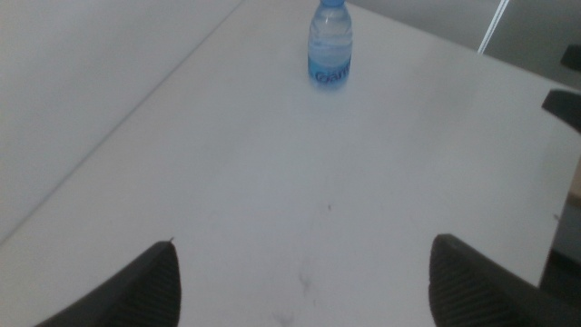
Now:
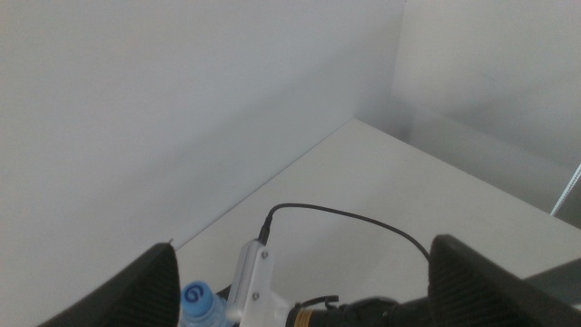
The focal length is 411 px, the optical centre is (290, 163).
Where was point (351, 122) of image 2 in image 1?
out of view
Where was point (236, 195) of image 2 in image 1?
[154, 79]
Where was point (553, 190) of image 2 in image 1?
[478, 29]
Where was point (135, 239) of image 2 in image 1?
[47, 140]
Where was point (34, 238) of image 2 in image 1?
out of view
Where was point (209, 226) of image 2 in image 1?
[131, 117]
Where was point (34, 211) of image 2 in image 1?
out of view
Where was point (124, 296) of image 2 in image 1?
on the gripper
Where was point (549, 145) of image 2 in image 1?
out of view
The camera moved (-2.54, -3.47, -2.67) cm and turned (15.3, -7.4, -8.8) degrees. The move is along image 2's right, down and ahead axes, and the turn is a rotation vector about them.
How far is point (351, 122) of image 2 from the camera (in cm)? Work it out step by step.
In image 1: out of view, so can't triangulate
Estimated depth ≈ 89.6 cm
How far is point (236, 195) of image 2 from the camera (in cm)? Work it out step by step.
In image 1: (154, 79)
Lens distortion: small
Without the rotation = (154, 79) rotated by (-15.3, 7.4, 8.8) degrees = (219, 176)
Parallax in y = 176 - 195 = -19 px
Pixels from centre = 176 - 163 = 13 px
Depth = (focal length · move down - pixels from centre · move ahead) / parallax = (411 · (-3.47) - 13 · (-2.67)) / (-19) = (-1426.17 - (-34.71)) / (-19) = -1391.46 / (-19) = 73.2 cm
